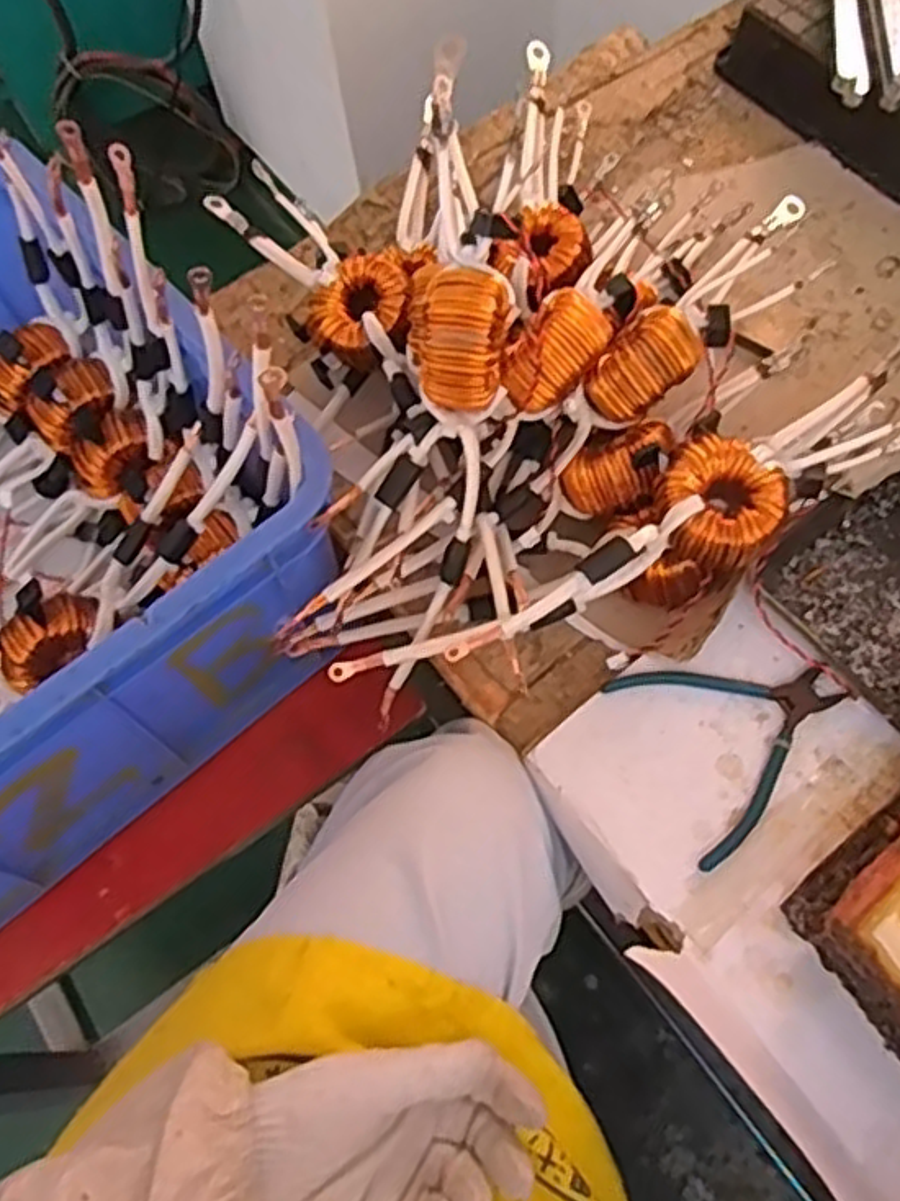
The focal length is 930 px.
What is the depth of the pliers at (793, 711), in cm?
58.1
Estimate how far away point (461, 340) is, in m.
0.536
